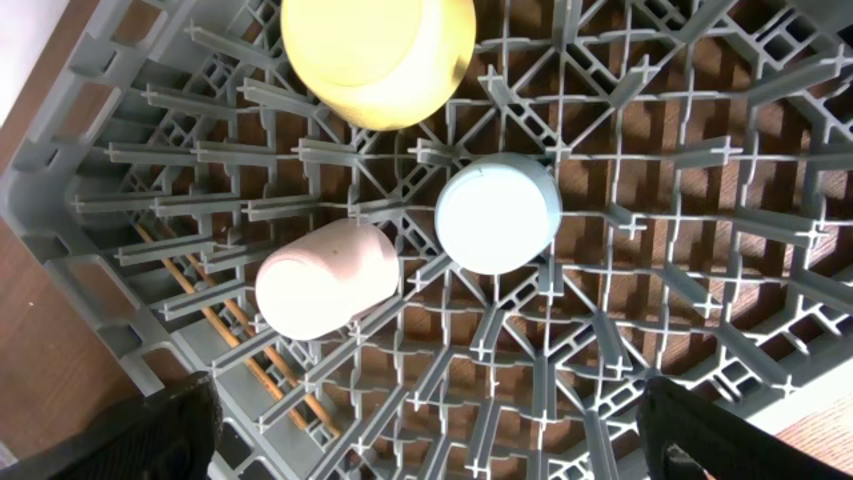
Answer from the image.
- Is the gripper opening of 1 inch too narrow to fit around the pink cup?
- yes
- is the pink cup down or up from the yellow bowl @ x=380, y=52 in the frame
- down
